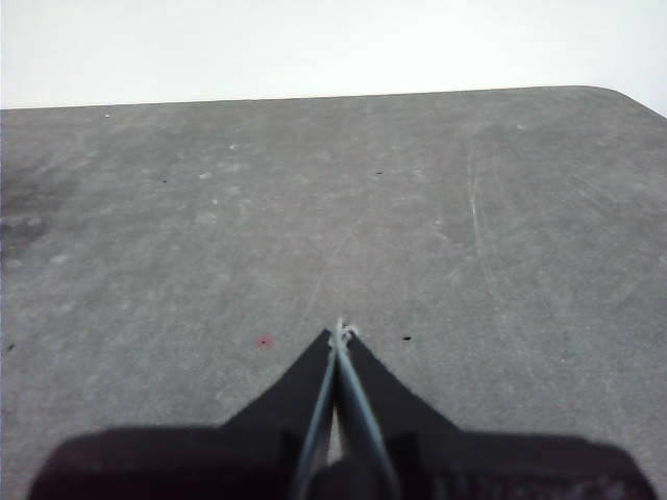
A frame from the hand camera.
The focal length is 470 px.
(1) What's the depth to the spot at (148, 52) (centimetres)?
Solution: Estimated at 68.0 centimeters.
(2) Guess how far the spot at (118, 354) is from the lens. Report lengths in centimetres.
Solution: Maybe 29.1 centimeters.
(3) depth from camera for the spot at (456, 119)
Report lengths in centimetres.
Solution: The spot at (456, 119) sits about 63.0 centimeters away.
(4) is the spot at (146, 417) nearer to camera compared to the spot at (370, 215)
Solution: Yes
(5) Please tell me the depth of the spot at (484, 310) as seen from the camera. Report lengths in centimetres.
Solution: Approximately 31.4 centimeters.
(6) What's the depth of the spot at (263, 143) in this frame (centimetres)?
Solution: The depth is 57.7 centimeters.
